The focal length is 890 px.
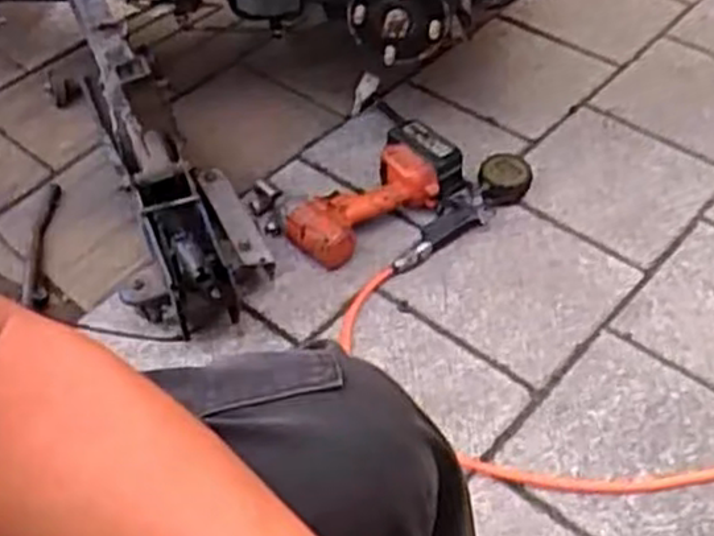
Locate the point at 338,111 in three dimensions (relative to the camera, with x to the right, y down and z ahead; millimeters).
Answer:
(-28, -236, 1341)

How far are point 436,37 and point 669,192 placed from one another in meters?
0.377

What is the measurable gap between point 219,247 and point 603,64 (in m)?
0.690

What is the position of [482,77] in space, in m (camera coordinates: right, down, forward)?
(0.197, -0.300, 1.404)

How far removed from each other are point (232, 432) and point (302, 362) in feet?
0.174

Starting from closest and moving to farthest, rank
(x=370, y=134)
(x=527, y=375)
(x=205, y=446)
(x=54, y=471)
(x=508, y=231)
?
(x=54, y=471) < (x=205, y=446) < (x=527, y=375) < (x=508, y=231) < (x=370, y=134)

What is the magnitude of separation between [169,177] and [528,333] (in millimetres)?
478

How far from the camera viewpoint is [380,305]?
3.603 ft

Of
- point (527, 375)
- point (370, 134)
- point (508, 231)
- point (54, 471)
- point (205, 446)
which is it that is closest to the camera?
point (54, 471)

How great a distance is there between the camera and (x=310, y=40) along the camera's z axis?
1.288 meters

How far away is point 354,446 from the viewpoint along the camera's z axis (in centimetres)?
39.7

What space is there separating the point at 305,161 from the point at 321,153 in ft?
0.091

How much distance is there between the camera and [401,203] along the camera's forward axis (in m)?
1.170

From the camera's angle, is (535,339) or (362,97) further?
(362,97)

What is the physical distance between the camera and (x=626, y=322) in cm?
107.0

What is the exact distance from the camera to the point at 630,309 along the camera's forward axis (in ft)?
3.549

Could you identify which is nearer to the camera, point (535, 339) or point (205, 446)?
point (205, 446)

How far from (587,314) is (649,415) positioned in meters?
0.143

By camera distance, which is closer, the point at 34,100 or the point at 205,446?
the point at 205,446

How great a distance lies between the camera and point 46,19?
1394mm

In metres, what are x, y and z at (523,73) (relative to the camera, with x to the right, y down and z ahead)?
(0.257, -0.301, 1.386)

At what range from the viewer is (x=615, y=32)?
1.432 meters

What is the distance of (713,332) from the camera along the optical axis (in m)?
1.065
